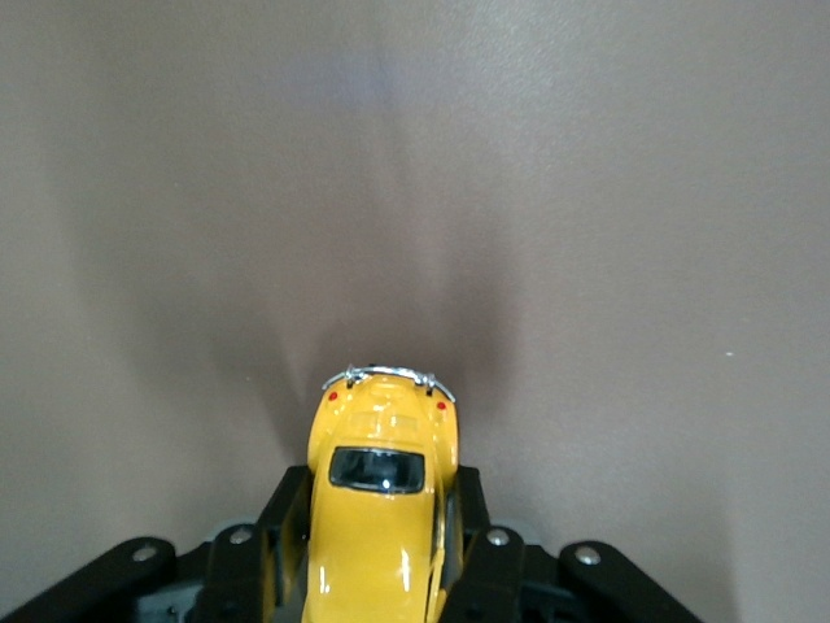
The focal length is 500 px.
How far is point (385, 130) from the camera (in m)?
0.16
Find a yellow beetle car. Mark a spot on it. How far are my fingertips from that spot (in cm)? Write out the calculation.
Where the fingertips would meet: at (385, 496), depth ≈ 16.4 cm
Yellow beetle car: at (384, 428), depth ≈ 14.4 cm
Ahead = object depth - fingertip depth = 14.4 - 16.4 = -2.0 cm
Right of the fingertips ≈ 0.1 cm
Down from the fingertips ≈ -2.7 cm
Straight-line distance = sqrt(ahead^2 + right^2 + down^2) = sqrt((-2.0)^2 + 0.1^2 + (-2.7)^2) = 3.4 cm
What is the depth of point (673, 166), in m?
0.16
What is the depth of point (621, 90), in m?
0.15
